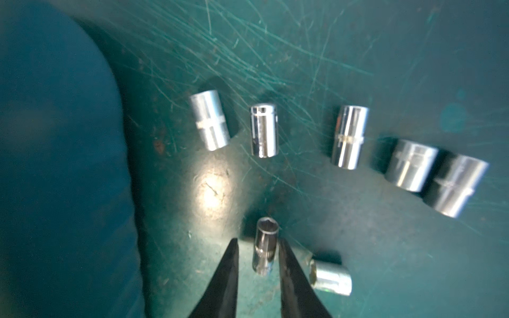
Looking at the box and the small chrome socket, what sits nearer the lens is the box.
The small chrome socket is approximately 12 millimeters in width.
